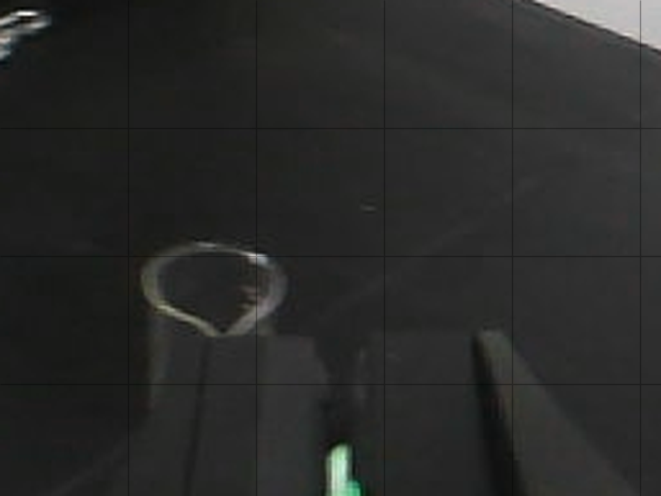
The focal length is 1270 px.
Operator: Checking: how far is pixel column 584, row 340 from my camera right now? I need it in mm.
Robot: approximately 658 mm
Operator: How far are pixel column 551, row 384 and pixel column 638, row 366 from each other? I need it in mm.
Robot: approximately 49 mm
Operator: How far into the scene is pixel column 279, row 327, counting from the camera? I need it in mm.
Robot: approximately 650 mm
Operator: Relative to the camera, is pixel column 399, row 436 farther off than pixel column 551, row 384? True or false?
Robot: false
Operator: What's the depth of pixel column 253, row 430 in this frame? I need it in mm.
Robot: approximately 104 mm
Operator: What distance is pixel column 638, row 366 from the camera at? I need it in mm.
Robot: approximately 644 mm
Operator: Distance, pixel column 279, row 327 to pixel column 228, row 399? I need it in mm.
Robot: approximately 542 mm
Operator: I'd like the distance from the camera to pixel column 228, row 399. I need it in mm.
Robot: approximately 108 mm
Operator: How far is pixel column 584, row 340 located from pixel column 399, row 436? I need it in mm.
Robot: approximately 568 mm
